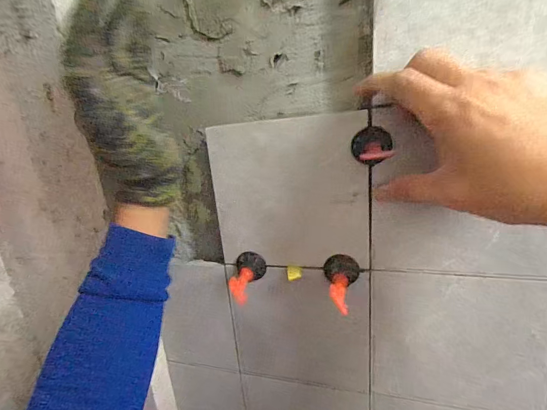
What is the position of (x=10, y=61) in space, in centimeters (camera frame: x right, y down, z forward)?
(-25.2, -13.8, 29.3)

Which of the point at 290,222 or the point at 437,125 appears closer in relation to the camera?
the point at 437,125

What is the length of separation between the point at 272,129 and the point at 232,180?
0.064 meters

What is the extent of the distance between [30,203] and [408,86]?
1.269ft

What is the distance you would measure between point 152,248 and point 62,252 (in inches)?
5.87

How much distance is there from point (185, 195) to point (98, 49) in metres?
0.171

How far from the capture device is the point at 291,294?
13.94 inches

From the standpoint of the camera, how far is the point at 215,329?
0.407 m

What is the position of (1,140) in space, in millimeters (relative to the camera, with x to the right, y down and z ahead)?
(-284, -68, 319)

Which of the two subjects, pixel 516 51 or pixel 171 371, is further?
pixel 171 371

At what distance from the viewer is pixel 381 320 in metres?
0.347

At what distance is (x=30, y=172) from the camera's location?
1.065ft

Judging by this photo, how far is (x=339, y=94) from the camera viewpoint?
0.303m

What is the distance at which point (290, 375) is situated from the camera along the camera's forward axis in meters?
0.393

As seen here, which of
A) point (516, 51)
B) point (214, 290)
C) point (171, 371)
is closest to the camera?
point (516, 51)

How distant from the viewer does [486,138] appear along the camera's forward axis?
207 mm

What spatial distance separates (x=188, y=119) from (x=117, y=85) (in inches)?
3.26

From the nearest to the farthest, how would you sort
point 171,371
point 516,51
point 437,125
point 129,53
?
point 437,125 < point 516,51 < point 129,53 < point 171,371

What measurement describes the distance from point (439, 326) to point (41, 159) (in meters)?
0.427

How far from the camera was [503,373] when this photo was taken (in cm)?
33.5

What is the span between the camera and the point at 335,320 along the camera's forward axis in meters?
0.353

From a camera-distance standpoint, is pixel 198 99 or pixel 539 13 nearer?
pixel 539 13

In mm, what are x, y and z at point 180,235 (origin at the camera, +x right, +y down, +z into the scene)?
(-114, 37, 395)
